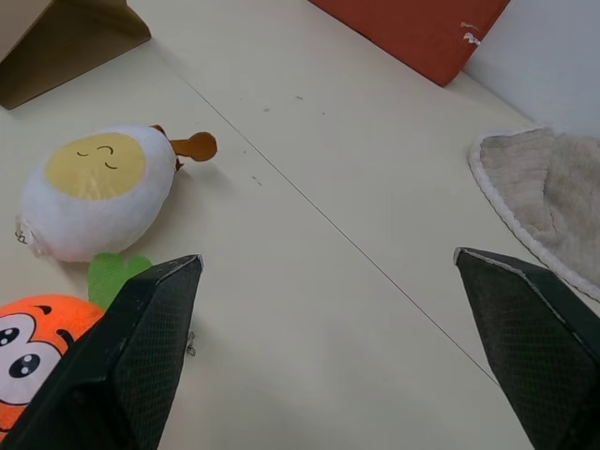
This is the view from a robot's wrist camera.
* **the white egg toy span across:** 0.06 m
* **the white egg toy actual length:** 0.10 m
